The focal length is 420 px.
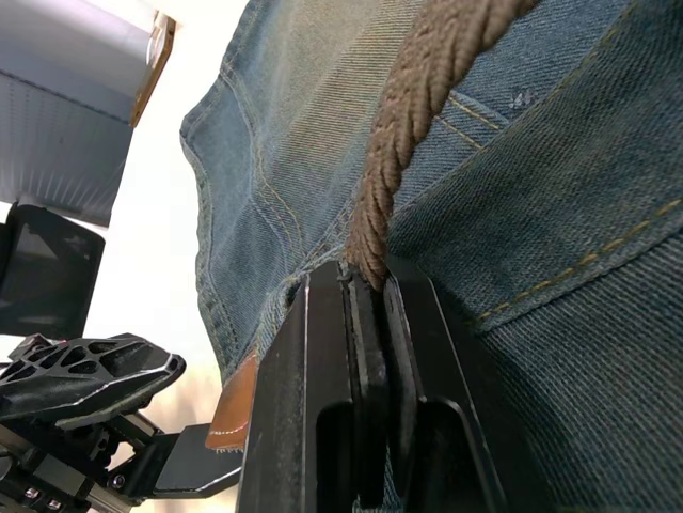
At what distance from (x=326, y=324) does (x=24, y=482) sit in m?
0.16

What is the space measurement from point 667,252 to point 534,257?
21 mm

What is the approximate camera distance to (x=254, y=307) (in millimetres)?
176

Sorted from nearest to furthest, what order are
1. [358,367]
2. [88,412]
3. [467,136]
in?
[358,367]
[467,136]
[88,412]

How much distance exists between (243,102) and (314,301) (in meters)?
0.24

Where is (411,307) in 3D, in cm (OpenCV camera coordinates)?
(1.2, 1.0, 7.2)

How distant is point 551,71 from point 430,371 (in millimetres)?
68

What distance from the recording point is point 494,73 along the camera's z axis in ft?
0.32

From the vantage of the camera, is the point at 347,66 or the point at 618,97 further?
the point at 347,66

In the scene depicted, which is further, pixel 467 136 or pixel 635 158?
pixel 467 136

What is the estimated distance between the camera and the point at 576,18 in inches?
3.30

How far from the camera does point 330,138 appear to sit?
0.16 meters

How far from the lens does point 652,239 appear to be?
2.61 inches

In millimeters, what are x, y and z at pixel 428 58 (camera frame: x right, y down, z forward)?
(14, -32, 70)

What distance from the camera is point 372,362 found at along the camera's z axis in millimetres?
64

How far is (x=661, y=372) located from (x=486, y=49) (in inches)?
2.27

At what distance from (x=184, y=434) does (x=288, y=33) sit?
20.4 cm

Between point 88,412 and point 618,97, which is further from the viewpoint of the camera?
point 88,412

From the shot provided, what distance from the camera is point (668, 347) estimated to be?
6.3cm

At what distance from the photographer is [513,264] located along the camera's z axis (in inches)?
3.27

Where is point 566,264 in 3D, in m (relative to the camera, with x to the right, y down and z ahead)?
(0.040, 0.003, 0.075)

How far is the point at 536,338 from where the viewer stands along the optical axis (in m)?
0.08

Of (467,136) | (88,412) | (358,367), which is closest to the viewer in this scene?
(358,367)
